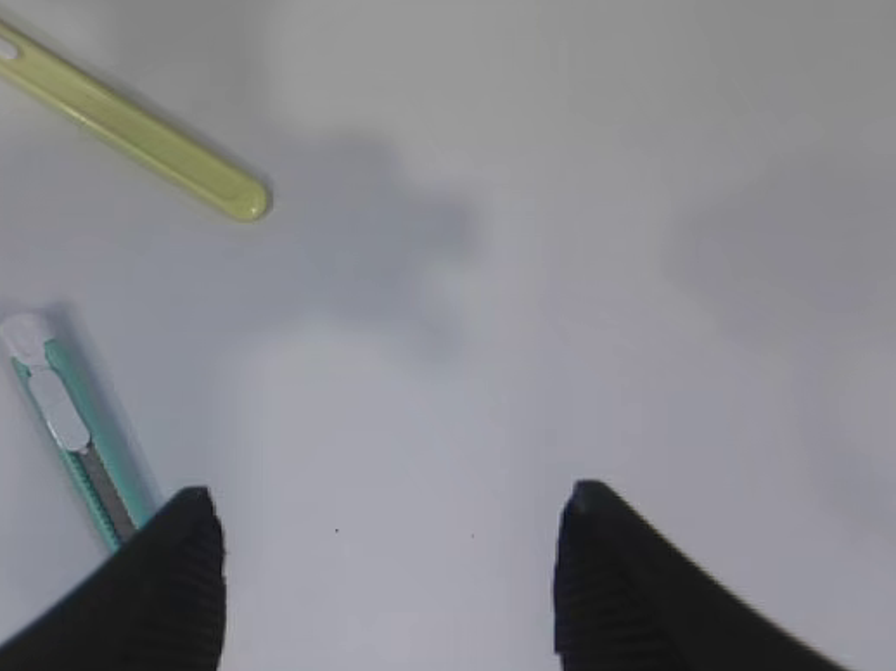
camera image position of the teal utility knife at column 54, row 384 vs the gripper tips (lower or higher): Higher.
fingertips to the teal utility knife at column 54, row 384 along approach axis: 14.5 cm.
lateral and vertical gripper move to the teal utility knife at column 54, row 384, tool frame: Left 10.4 cm, then down 5.6 cm.
